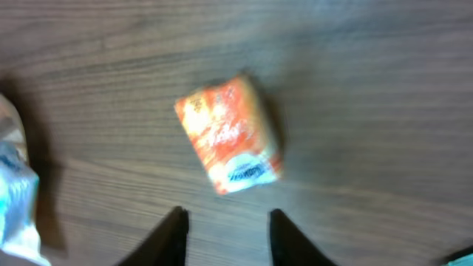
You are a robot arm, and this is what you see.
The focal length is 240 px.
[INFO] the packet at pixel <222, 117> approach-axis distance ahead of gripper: 2.8 in.
